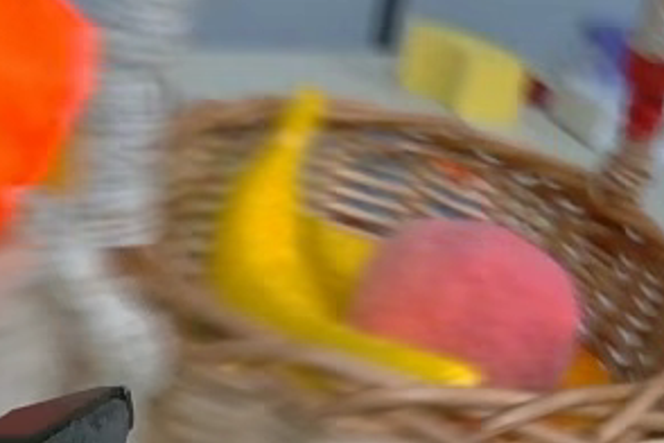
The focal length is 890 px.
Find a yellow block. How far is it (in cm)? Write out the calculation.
Position in the image: (450, 64)
Edge pixels: (402, 43), (523, 104)
Apparent span = √((523 − 402)² + (104 − 43)²) = 136 px
Actual span ≈ 11.8 cm
Depth = focal length × actual span / apparent span = 890 × 11.8 / 136 = 77.2 cm
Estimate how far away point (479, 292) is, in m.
0.253
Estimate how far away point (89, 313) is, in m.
0.195
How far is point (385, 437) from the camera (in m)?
0.201
